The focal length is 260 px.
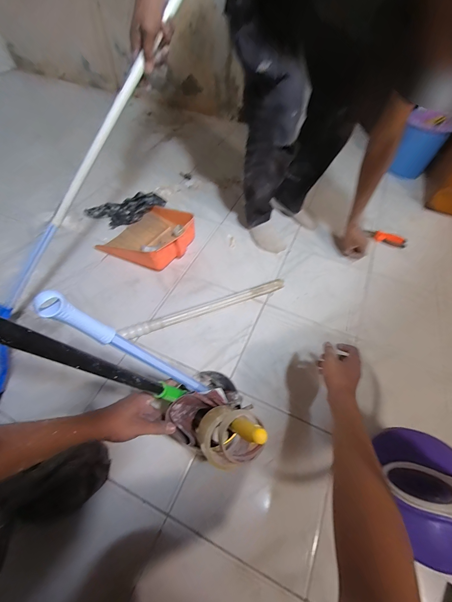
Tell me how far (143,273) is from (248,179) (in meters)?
0.467

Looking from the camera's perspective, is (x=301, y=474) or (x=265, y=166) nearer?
(x=301, y=474)

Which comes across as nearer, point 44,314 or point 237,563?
point 44,314

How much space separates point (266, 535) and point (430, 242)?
118.0cm

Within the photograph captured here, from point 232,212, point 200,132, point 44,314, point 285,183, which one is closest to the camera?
point 44,314

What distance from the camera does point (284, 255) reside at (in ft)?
3.308

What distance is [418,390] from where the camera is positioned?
72.6cm

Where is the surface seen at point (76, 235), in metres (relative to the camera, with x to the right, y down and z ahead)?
(-0.605, -0.267, 1.060)

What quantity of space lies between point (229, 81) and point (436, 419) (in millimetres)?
1881

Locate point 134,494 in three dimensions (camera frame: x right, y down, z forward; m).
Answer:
(-0.202, 0.430, 0.581)

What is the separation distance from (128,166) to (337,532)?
54.63 inches

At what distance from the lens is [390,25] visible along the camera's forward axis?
0.574 m

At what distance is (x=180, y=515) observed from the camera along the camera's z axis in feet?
1.850

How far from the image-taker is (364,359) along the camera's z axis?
2.528 feet

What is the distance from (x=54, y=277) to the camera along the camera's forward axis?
903 mm

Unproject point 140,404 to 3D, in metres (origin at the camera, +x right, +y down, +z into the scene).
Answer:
(-0.154, 0.187, 0.471)

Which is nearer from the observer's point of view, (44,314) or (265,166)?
(44,314)

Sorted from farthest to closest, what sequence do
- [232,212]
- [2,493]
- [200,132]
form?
[200,132] → [232,212] → [2,493]

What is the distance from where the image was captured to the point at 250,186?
0.863m

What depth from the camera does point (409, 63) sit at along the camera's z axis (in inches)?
24.36

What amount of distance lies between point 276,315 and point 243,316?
11.1 cm

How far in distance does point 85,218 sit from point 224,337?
79.3 centimetres

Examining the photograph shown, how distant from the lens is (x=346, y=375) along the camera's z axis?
49.5cm
